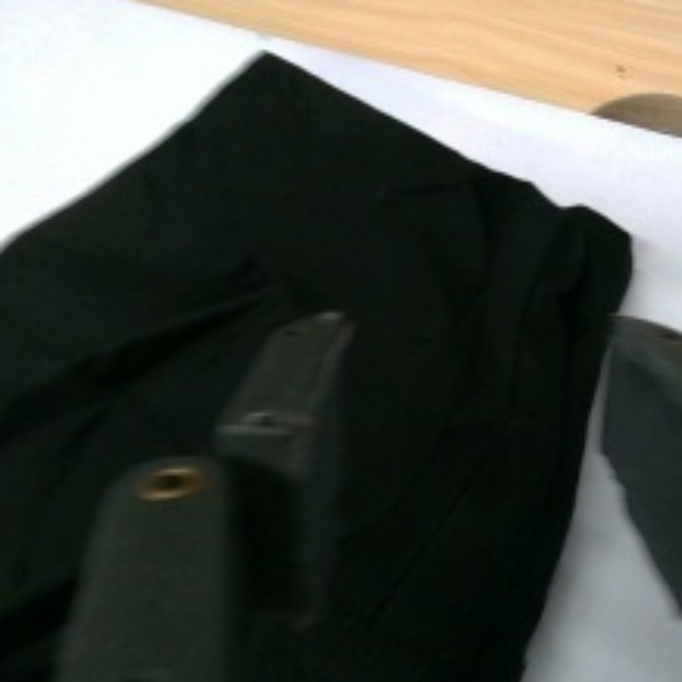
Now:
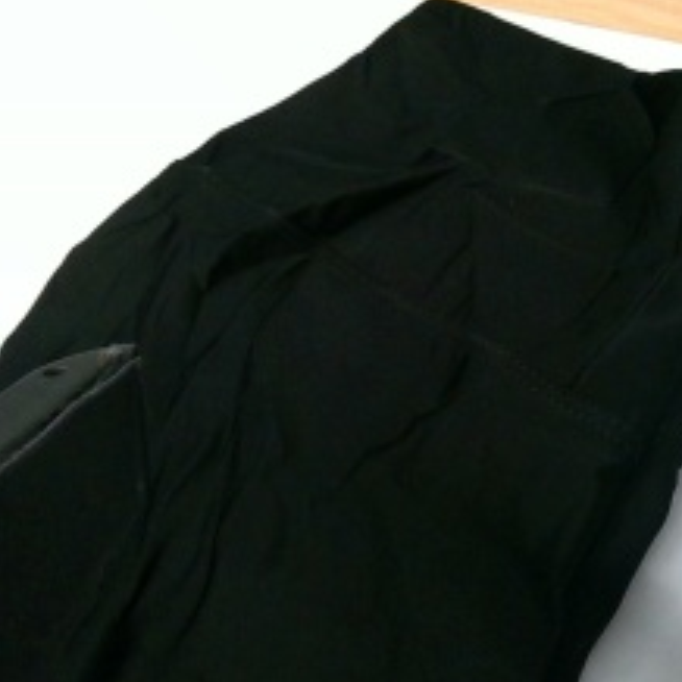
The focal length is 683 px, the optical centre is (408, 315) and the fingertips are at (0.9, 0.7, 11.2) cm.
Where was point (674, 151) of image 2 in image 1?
[504, 288]
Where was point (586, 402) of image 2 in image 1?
[387, 646]
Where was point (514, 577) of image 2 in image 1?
out of view
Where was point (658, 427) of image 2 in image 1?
[479, 658]
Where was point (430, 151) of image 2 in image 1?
[247, 264]
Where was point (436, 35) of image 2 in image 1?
[265, 105]
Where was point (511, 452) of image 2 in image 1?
out of view
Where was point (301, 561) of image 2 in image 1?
out of view
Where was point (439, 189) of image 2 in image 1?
[253, 319]
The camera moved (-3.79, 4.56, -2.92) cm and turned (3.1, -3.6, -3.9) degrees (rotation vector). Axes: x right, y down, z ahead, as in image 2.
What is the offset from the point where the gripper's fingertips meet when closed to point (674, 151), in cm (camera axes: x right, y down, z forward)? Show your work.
Same point in image 1: (504, 288)
Lens distortion: small
With the camera's turn undone = (504, 288) rotated by (-3.1, 3.6, 3.9) degrees = (549, 333)
Disparity in y = 333 - 151 = 182 px
Pixels from centre = 333 - 315 = 18 px
Depth = (focal length * move down - pixels from centre * move ahead) / disparity = (683 * 4.56 - 18 * (-2.92)) / 182 = (3114.48 - (-52.56)) / 182 = 3167.04 / 182 = 17.4 cm
Right of the camera = (x - centre x) * depth / focal length = (674 - 408) * 17.4 / 683 = 6.8 cm
Down from the camera = (y - centre y) * depth / focal length = (151 - 315) * 17.4 / 683 = -4.2 cm
Offset = (right, down, depth) - fingertips = (6.8, -4.2, 17.4) - (0.9, 0.7, 11.2) = (5.9, -4.9, 6.2) cm
Would closing now pinch that exact spot? no
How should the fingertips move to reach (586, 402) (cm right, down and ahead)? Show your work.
Same point in image 1: (387, 646)
Lens distortion: small
With the camera's turn undone = (387, 646) rotated by (-3.1, 3.6, 3.9) degrees = (406, 692)
Disparity in y = 692 - 402 = 290 px
Pixels from centre = 692 - 315 = 377 px
Depth = (focal length * move down - pixels from centre * move ahead) / disparity = (683 * 4.56 - 377 * (-2.92)) / 290 = (3114.48 - (-1100.84)) / 290 = 4215.32 / 290 = 14.5 cm
Right of the camera = (x - centre x) * depth / focal length = (586 - 408) * 14.5 / 683 = 3.8 cm
Down from the camera = (y - centre y) * depth / focal length = (402 - 315) * 14.5 / 683 = 1.8 cm
Offset = (right, down, depth) - fingertips = (3.8, 1.8, 14.5) - (0.9, 0.7, 11.2) = (2.9, 1.1, 3.3) cm
Would closing now pinch that exact spot? no
